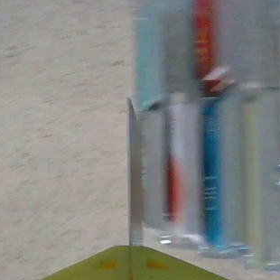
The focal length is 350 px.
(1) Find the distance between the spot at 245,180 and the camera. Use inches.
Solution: 7.7 in
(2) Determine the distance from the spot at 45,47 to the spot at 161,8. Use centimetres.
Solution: 12.6 cm
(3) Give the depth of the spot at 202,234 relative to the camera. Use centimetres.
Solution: 21.7 cm
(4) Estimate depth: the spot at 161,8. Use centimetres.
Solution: 26.4 cm
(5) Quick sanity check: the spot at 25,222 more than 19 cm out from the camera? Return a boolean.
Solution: True
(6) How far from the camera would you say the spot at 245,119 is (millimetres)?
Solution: 200 mm
